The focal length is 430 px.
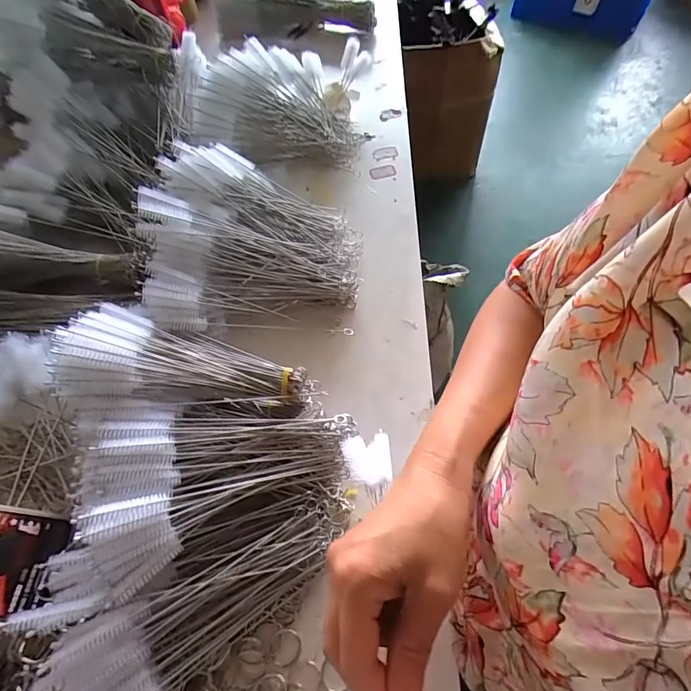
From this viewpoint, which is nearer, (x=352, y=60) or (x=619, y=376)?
(x=619, y=376)

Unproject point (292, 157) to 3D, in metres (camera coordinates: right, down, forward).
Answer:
(-0.074, -0.266, 0.605)

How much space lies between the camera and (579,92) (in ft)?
6.010

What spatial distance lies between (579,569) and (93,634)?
0.309 meters

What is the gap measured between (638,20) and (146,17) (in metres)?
2.271

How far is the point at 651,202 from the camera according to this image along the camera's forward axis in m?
0.217

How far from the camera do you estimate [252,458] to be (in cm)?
35.3

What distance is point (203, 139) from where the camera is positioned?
1.882 ft

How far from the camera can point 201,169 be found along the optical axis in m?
0.467

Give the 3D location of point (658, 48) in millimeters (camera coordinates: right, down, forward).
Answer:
(1331, -1264, 1820)

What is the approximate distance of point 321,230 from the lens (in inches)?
20.07

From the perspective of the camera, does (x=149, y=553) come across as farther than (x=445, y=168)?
No

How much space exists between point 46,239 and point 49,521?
0.316 m

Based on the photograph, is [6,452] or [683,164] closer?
[683,164]

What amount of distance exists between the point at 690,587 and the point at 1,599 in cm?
43.0

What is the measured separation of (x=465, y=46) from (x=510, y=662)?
1420 mm

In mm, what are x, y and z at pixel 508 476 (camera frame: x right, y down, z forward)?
(89, 71, 234)

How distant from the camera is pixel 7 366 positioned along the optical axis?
0.399 m

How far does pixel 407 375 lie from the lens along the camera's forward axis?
0.452 m

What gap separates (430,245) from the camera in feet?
5.118

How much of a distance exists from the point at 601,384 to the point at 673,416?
0.102ft

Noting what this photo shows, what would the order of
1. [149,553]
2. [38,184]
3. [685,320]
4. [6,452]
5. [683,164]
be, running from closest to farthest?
[685,320] → [683,164] → [149,553] → [6,452] → [38,184]

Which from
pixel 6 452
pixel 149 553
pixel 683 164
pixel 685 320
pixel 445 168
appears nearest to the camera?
pixel 685 320
